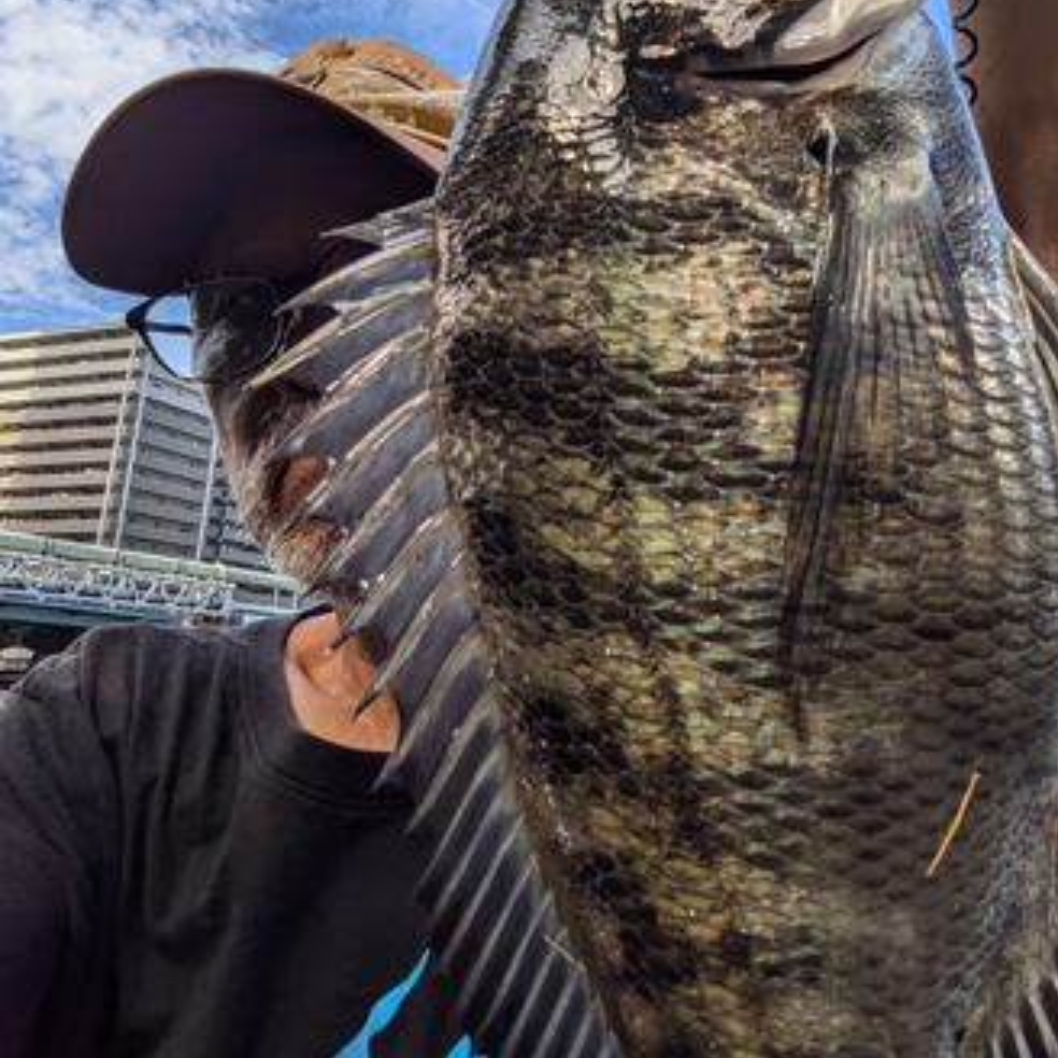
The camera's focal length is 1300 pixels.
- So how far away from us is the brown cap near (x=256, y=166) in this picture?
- 0.56 m
